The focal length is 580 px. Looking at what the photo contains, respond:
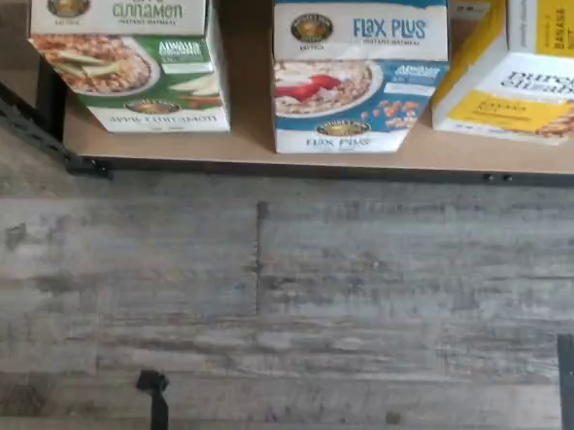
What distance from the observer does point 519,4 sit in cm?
42.5

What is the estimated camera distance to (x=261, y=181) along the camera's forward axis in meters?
0.687

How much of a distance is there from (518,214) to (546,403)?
8.42 inches

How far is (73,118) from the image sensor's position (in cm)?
61.4

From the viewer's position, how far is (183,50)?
0.428 m

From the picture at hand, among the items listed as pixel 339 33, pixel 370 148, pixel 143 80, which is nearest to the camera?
pixel 339 33

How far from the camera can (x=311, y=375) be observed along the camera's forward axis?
2.150ft

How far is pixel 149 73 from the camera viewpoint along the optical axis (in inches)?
18.14

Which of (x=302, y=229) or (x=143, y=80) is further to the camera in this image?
(x=302, y=229)

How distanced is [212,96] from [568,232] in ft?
1.444

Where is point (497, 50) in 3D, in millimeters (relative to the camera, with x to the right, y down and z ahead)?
(155, -120, 438)

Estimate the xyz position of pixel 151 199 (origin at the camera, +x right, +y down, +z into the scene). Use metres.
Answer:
(-0.159, -0.018, 0.685)

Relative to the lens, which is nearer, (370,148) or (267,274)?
(370,148)

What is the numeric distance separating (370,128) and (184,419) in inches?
14.97

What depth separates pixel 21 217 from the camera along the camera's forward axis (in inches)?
26.85

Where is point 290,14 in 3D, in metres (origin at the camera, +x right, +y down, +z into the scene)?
(0.003, -0.142, 0.419)

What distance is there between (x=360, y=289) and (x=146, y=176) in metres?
0.283

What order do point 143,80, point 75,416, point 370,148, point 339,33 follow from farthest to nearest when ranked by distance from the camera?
1. point 75,416
2. point 370,148
3. point 143,80
4. point 339,33

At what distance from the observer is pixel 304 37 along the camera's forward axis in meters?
0.415

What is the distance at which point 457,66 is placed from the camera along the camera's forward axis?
1.763 ft

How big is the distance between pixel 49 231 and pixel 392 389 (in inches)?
17.01

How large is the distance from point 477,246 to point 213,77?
0.373 m
